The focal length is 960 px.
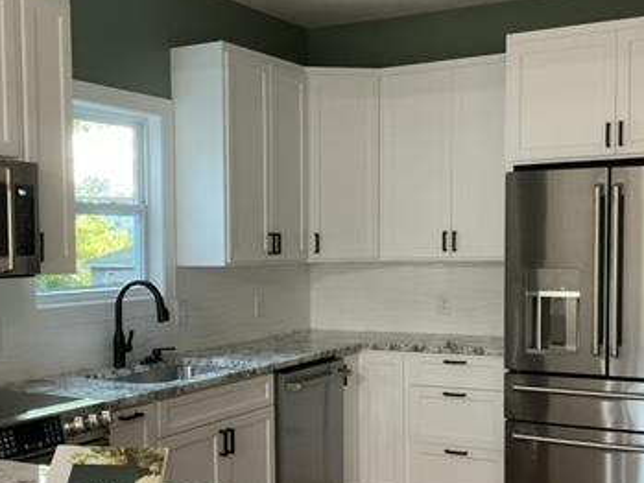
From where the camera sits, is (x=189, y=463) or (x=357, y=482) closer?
(x=189, y=463)

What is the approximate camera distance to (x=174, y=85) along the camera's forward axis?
458cm

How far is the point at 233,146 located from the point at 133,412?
1.62m

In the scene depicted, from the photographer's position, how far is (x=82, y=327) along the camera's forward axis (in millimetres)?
3954

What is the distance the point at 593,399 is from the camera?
4279mm

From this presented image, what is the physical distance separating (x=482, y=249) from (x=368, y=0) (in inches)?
56.9

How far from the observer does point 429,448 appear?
192 inches

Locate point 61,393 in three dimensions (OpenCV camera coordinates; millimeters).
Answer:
(-933, 545, 3351)

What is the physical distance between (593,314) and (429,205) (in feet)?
4.00

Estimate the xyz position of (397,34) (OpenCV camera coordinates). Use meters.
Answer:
(0.42, -1.17, 5.56)

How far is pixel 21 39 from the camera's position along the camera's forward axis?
3.14 meters

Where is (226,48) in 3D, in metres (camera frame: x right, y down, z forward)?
(-0.45, -0.89, 4.46)

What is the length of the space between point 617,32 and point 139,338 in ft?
8.23

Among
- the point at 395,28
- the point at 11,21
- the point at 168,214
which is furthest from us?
the point at 395,28

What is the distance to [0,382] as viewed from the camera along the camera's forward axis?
352 centimetres

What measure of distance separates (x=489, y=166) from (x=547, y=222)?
0.74m

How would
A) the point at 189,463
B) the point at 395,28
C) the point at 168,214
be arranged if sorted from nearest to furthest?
the point at 189,463, the point at 168,214, the point at 395,28

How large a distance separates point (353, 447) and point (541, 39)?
2205 millimetres

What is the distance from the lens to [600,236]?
4.23m

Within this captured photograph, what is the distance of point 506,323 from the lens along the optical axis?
4477 mm

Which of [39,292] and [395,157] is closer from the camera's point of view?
[39,292]

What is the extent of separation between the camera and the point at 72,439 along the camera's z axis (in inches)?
116
